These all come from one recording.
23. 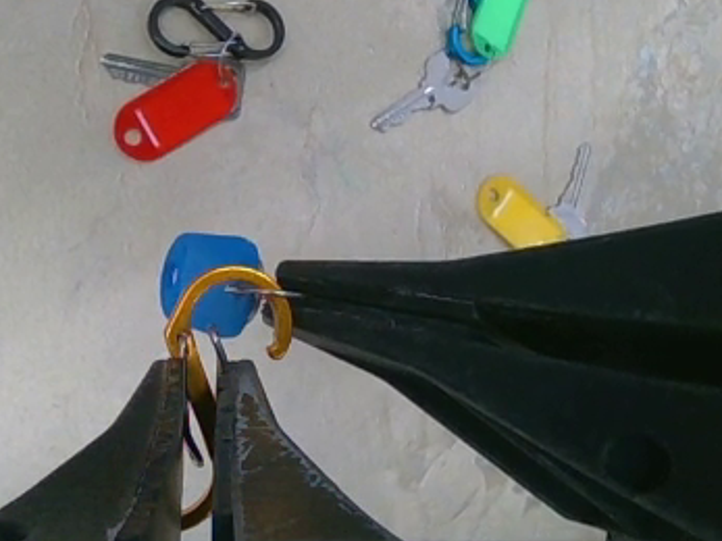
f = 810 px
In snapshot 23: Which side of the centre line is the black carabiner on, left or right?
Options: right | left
left
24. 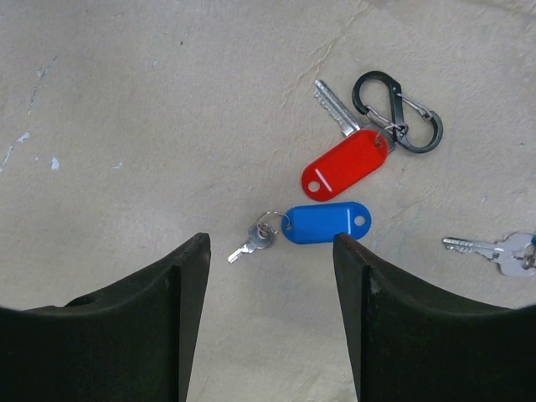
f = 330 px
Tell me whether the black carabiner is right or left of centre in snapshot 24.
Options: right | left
right
